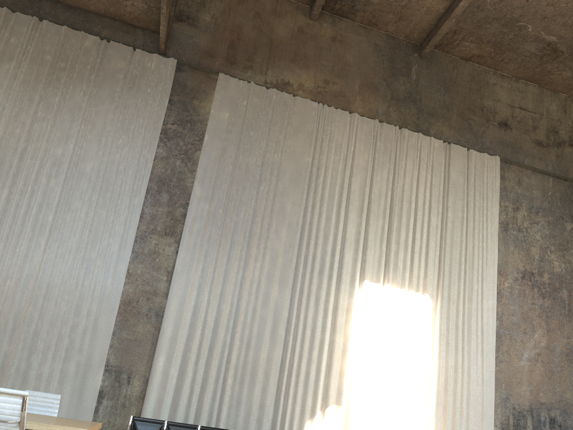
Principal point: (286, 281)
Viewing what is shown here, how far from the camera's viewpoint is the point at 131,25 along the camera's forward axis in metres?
11.4

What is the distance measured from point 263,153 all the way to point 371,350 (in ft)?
16.8

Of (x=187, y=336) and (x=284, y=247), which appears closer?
(x=187, y=336)

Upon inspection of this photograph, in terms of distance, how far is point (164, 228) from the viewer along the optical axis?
10.5 meters

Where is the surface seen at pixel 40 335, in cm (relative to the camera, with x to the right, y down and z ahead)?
(-459, 101, 918)

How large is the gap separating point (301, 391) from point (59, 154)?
7.01m

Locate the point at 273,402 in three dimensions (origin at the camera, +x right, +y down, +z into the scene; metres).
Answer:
(-0.26, 2.49, 10.13)

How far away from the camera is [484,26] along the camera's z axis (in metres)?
12.7

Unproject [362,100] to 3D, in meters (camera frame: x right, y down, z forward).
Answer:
(1.97, -4.66, 12.65)

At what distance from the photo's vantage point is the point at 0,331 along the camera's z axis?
29.6 feet

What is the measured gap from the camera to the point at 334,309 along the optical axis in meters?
11.0

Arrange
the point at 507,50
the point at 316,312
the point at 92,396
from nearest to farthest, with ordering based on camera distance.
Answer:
the point at 92,396 < the point at 316,312 < the point at 507,50

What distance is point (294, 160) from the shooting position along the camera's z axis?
1152 centimetres

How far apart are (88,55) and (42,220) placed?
12.8 ft

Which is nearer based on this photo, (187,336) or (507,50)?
(187,336)

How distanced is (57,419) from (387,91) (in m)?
11.2

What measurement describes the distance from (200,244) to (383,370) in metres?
4.86

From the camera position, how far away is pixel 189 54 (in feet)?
38.1

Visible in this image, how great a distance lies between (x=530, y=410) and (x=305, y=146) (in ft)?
27.3

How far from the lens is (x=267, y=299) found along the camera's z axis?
34.6ft

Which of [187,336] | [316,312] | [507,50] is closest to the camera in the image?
[187,336]

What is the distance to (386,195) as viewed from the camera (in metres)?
12.0

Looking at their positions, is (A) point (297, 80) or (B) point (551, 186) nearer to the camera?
(A) point (297, 80)
